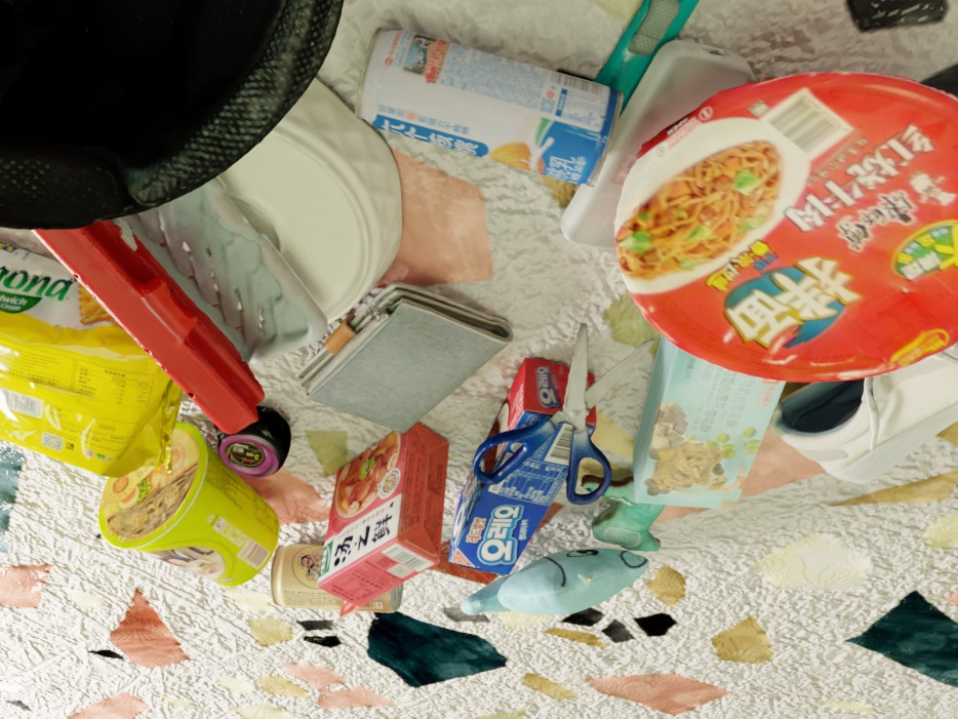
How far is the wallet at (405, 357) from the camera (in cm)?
66.8
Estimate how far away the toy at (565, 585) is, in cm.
80.0
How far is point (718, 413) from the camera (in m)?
0.635
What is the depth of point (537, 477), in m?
0.704
